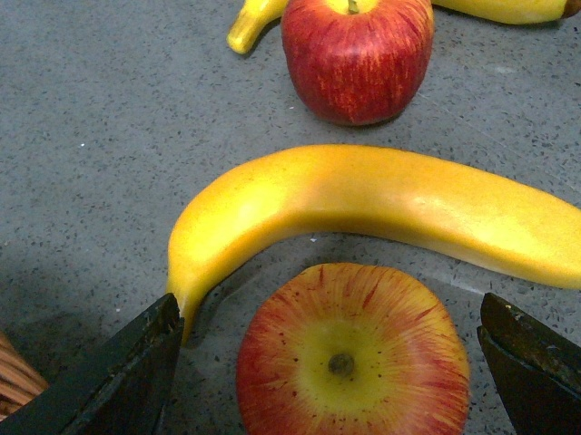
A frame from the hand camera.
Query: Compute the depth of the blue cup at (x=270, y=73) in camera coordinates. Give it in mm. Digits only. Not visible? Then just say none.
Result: none
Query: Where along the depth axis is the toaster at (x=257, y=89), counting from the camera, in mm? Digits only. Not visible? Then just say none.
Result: none
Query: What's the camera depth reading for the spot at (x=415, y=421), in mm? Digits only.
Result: 87
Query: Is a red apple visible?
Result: Yes
